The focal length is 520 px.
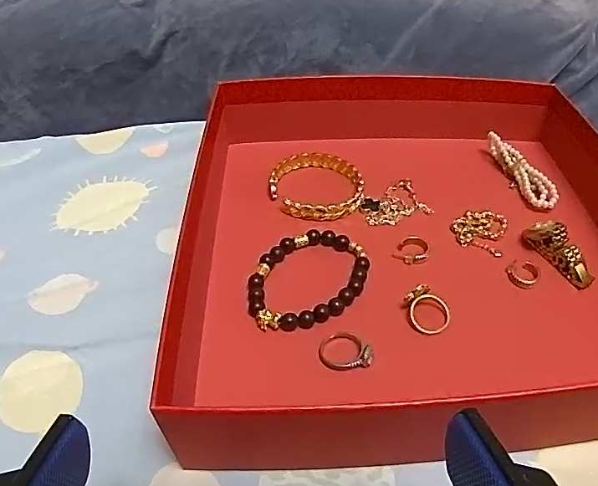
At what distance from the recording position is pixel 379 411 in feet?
0.509

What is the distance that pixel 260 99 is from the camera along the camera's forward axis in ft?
1.113

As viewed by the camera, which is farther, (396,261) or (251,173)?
(251,173)

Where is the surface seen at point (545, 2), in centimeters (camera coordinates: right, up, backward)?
(39.6, 38.9, -69.9)

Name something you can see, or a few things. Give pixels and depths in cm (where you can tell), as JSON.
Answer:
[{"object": "small hoop earring", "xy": [411, 248]}, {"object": "bunched gold chain", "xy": [478, 227]}, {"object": "gold ring", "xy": [428, 311]}, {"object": "stone", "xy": [347, 350], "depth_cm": 22.9}, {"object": "dark pendant", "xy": [371, 205], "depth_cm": 30.2}, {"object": "gold link watch-style band", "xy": [560, 253]}]

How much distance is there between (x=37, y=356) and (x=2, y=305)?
0.047m

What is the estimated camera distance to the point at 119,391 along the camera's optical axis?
213 mm

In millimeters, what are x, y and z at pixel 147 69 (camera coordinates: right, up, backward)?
(-234, 277, -761)

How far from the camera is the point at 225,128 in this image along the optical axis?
0.346 metres

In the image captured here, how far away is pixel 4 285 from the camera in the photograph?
0.260m

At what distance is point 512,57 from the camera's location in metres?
0.707

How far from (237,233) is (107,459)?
0.144 m

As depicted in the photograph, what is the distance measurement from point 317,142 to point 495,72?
0.498 m

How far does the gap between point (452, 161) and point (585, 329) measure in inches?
5.86

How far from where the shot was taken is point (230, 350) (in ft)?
0.754

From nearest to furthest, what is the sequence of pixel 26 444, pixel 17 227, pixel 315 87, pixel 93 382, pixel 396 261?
pixel 26 444 < pixel 93 382 < pixel 396 261 < pixel 17 227 < pixel 315 87

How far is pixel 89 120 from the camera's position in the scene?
0.805 meters

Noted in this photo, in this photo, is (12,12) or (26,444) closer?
(26,444)
